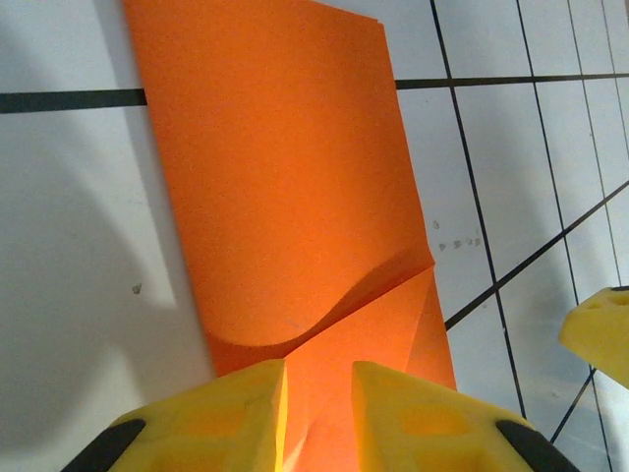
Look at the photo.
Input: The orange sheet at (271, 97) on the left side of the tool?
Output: Yes
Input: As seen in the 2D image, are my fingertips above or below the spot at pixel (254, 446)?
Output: Above
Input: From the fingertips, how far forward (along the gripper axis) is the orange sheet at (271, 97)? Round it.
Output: 5 centimetres
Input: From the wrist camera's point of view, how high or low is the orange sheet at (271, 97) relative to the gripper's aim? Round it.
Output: Up by 6 centimetres
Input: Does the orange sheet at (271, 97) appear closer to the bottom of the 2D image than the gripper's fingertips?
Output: No
